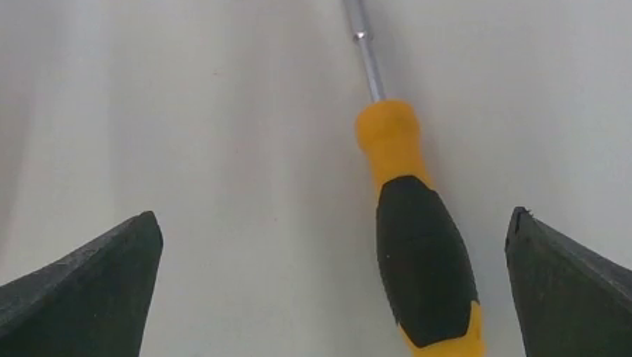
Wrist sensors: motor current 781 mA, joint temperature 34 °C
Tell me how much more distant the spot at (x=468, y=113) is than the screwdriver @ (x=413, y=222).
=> Around 4.6 centimetres, I think.
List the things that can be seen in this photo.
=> A screwdriver, two dark gripper fingers, a pale surface
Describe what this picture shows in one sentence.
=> A screwdriver with a yellow and black handle lies on a pale surface between the two dark fingers of a gripper.
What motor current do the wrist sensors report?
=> 781 mA
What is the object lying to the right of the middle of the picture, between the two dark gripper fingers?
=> It is a screwdriver.
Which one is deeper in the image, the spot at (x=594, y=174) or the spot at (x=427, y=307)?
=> It's the spot at (x=594, y=174).
